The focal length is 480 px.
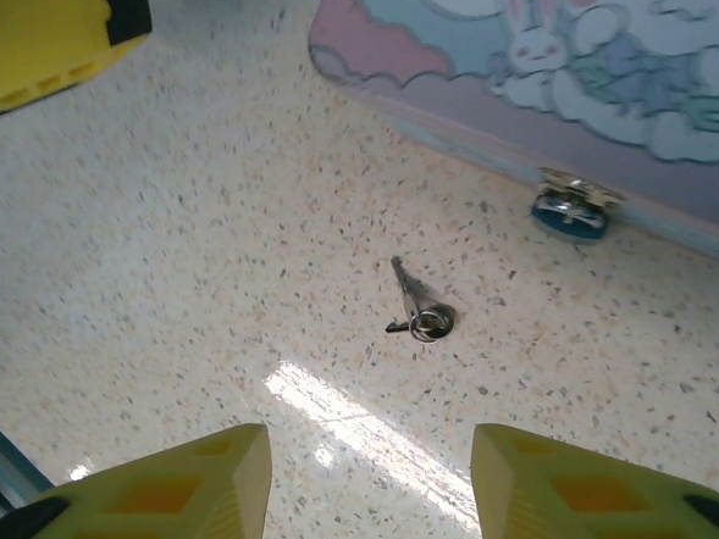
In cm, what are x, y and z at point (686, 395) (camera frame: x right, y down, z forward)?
(11.6, 4.5, 16.7)

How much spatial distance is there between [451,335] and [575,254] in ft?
0.19

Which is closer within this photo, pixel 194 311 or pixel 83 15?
pixel 83 15

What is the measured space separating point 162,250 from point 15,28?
0.412 ft

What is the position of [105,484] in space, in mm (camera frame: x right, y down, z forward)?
(-37, 31, 68)

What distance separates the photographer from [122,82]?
0.879ft

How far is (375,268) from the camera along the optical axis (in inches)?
8.29

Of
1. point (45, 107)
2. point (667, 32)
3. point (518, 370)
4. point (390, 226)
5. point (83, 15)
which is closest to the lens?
point (667, 32)

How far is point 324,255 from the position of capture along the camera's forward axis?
220 mm

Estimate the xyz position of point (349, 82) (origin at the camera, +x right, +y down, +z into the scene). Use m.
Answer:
(-0.003, -0.053, 0.134)

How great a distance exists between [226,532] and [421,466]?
14.8cm

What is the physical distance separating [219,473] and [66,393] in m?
0.26

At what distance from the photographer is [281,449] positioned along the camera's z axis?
0.23 metres

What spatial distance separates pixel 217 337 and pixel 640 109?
0.666ft

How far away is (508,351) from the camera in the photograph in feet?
0.62

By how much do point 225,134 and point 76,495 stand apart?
204mm

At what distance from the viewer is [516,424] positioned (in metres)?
0.19

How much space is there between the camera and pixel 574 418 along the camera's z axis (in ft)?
0.59

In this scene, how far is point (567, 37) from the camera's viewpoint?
113 mm

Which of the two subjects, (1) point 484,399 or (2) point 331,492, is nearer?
(1) point 484,399

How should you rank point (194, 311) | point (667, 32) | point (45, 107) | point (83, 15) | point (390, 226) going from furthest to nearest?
point (45, 107) → point (194, 311) → point (390, 226) → point (83, 15) → point (667, 32)

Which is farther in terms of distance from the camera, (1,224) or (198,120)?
(1,224)

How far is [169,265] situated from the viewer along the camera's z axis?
0.832ft
